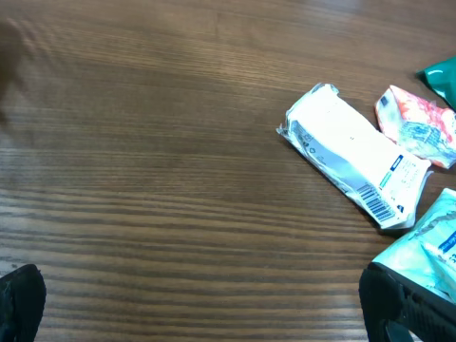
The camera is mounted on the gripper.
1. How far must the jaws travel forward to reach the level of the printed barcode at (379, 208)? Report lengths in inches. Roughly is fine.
It's 5 in.
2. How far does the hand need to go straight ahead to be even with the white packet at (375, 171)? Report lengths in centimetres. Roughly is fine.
Looks like 14 cm.
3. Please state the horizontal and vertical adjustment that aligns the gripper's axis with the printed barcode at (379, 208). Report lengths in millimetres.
Go 132 mm to the right and 54 mm down.
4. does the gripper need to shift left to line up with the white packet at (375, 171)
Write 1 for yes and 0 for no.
0
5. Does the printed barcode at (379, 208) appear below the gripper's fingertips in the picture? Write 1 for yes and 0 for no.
0.
